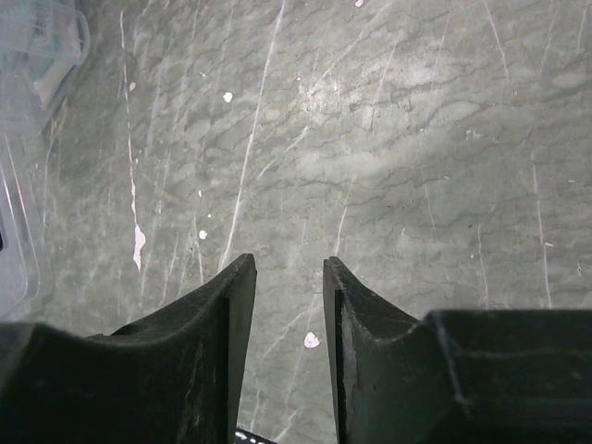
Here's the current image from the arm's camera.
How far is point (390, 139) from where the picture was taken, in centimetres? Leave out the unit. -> 17.5
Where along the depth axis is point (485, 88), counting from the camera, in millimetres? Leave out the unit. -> 151
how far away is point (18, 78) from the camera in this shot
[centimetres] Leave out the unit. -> 42.1
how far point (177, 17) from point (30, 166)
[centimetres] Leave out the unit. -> 29.0
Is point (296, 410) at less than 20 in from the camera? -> yep
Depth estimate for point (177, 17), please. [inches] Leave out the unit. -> 10.1
